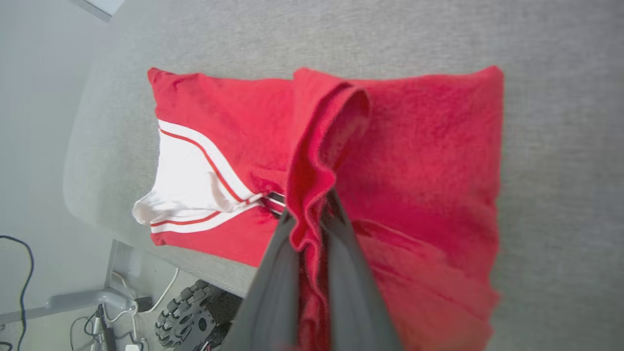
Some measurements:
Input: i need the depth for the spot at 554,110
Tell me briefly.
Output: From the viewpoint of this photo, the spot at 554,110 is 124 millimeters away.
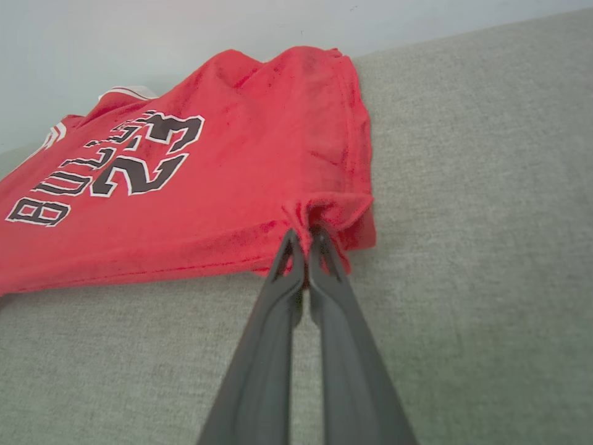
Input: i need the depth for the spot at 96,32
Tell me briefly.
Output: From the viewpoint of this photo, the spot at 96,32 is 412 millimeters away.
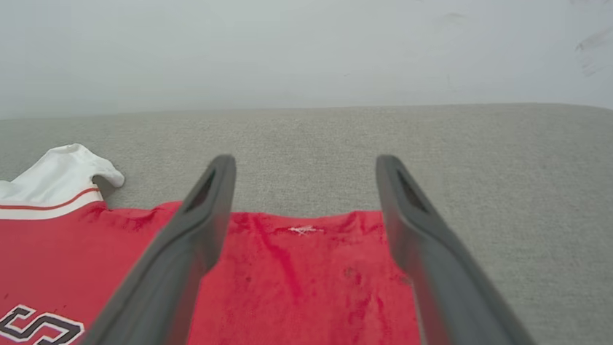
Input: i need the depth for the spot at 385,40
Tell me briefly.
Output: From the viewpoint of this photo, the spot at 385,40 is 554 millimeters away.
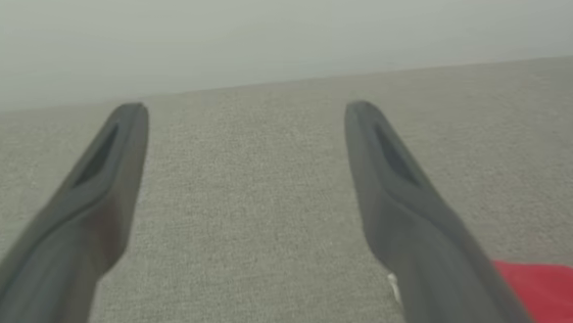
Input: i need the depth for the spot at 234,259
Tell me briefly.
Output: From the viewpoint of this photo, the spot at 234,259 is 297 millimeters away.
